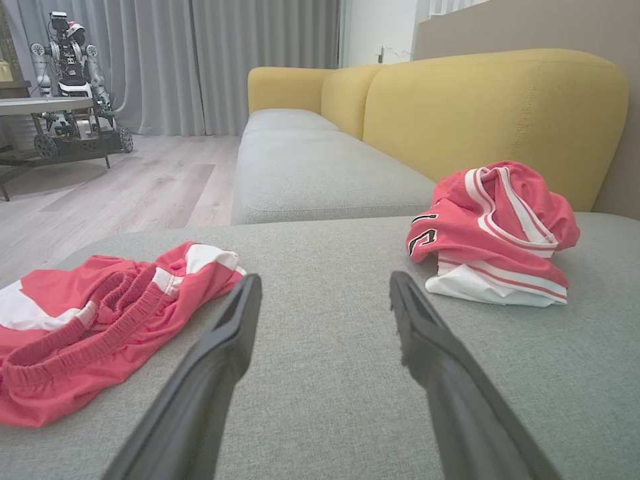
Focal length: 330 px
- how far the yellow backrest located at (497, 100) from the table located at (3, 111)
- The distance separating the yellow backrest located at (497, 100) and the table located at (3, 111) is roughly 212.7 cm.
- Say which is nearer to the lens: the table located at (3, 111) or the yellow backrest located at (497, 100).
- Weighing the table located at (3, 111) against the yellow backrest located at (497, 100) for camera distance, the nearer is the yellow backrest.
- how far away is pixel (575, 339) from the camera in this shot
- In camera coordinates, pixel (575, 339) has a depth of 29.7 cm.
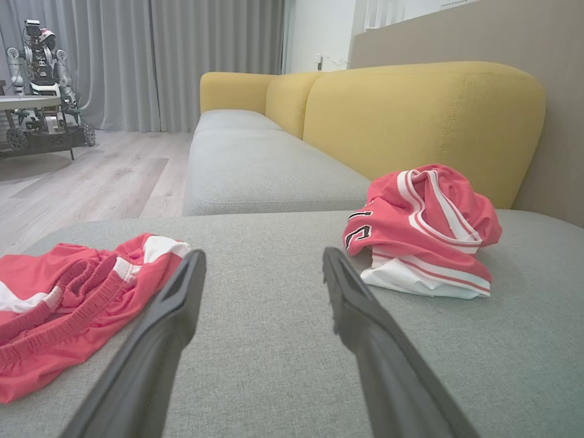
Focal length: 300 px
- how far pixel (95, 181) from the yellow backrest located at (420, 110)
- The distance separating pixel (95, 181) and the yellow backrest located at (420, 110) is roughly 179.3 cm.
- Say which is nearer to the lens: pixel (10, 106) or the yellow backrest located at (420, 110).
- Weighing pixel (10, 106) against the yellow backrest located at (420, 110) for camera distance, the nearer is the yellow backrest located at (420, 110).
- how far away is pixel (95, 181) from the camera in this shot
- In camera coordinates, pixel (95, 181) has a depth of 172.7 cm.
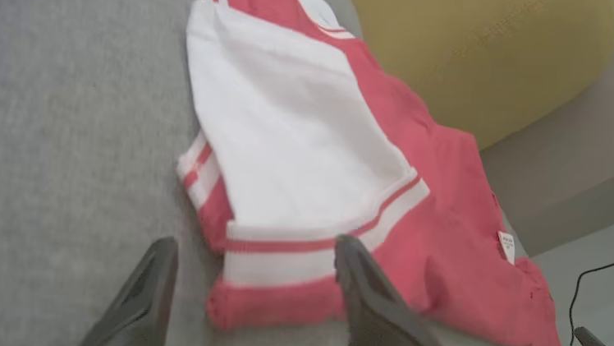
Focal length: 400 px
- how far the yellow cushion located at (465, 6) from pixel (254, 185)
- The distance separating the yellow cushion located at (465, 6) and pixel (254, 185) is roughly 66.0 cm.
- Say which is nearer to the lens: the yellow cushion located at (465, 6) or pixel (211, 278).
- Weighing the yellow cushion located at (465, 6) against pixel (211, 278) for camera distance, the nearer is pixel (211, 278).
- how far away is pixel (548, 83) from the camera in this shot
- In camera coordinates, pixel (548, 83) has a depth of 75.3 cm.
